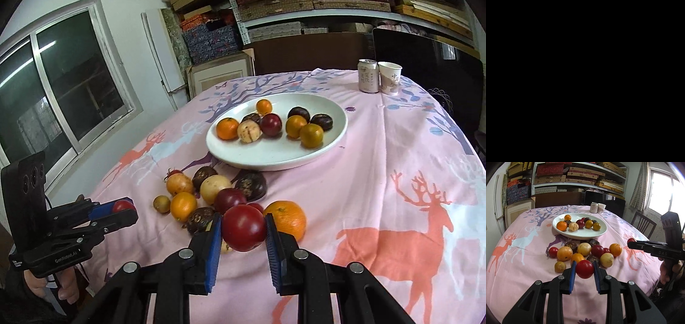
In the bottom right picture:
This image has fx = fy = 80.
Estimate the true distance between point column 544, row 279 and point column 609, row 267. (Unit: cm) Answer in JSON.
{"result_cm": 17.7}
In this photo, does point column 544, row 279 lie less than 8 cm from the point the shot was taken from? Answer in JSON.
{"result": false}
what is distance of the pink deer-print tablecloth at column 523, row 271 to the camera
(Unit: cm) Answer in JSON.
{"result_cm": 14.5}
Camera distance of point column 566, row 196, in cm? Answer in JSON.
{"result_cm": 109.3}
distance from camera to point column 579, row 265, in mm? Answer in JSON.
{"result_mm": 108}
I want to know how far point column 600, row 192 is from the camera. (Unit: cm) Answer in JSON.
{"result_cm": 131.1}
